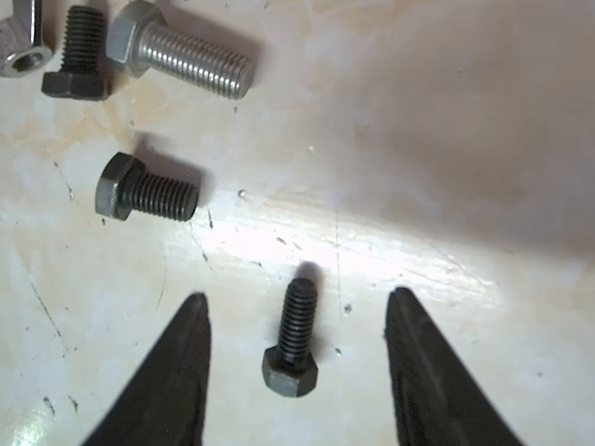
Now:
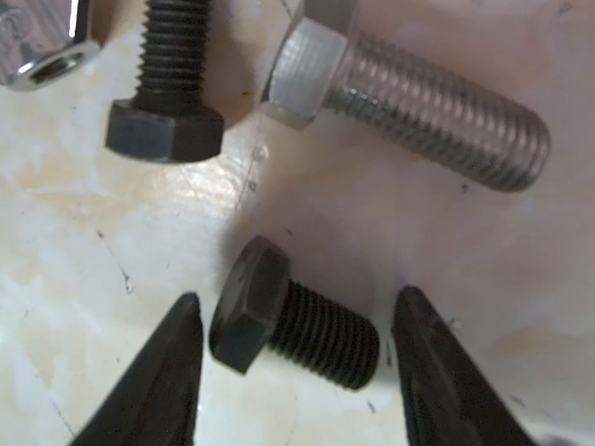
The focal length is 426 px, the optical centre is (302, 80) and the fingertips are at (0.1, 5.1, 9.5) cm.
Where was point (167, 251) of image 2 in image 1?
[90, 168]
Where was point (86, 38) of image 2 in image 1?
[41, 44]
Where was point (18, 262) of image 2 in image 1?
[12, 188]
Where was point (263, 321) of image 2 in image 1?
[113, 181]
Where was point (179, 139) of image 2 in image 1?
[74, 83]
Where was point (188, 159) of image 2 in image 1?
[82, 96]
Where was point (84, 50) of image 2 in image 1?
[42, 52]
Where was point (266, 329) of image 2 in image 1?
[114, 185]
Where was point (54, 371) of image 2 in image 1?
[31, 260]
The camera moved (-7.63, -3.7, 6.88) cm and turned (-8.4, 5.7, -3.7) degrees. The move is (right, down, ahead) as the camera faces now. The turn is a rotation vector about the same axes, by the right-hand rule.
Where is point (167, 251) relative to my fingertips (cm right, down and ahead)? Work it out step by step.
Match in image 1: (90, 168)
Lens distortion: small
With the camera's turn undone = (90, 168) rotated by (8.4, -5.7, 3.7) degrees = (35, 92)
Parallax in y = 92 - 251 = -159 px
Pixels from centre = 92 - 80 = 12 px
Depth = (focal length · move down - pixels from centre · move ahead) / parallax = (426 · (-3.7) - 12 · 6.88) / (-159) = (-1576.2 - 82.56) / (-159) = -1658.76 / (-159) = 10.4 cm
Right of the camera ≈ -3.3 cm
Down from the camera ≈ 3.9 cm
Offset = (right, down, depth) - fingertips = (-3.3, 3.9, 10.4) - (0.1, 5.1, 9.5) = (-3.4, -1.2, 0.9) cm
Between the fingers? maybe
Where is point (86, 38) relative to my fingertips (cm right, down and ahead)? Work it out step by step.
Match in image 1: (41, 44)
Lens distortion: small
With the camera's turn undone = (41, 44) rotated by (8.4, -5.7, 3.7) degrees = (-24, -45)
Parallax in x = -24 - 86 = -110 px
Pixels from centre = -24 - 302 = -326 px
Depth = (focal length · move right - pixels from centre · move ahead) / parallax = (426 · (-7.63) - (-326) · 6.88) / (-110) = (-3250.38 - (-2242.88)) / (-110) = -1007.5 / (-110) = 9.2 cm
Right of the camera = (x - centre x) · depth / focal length = (86 - 302) · 9.2 / 426 = -4.7 cm
Down from the camera = (y - centre y) · depth / focal length = (38 - 80) · 9.2 / 426 = -0.9 cm
Offset = (right, down, depth) - fingertips = (-4.7, -0.9, 9.2) - (0.1, 5.1, 9.5) = (-4.8, -6.0, -0.3) cm
Between the fingers? no
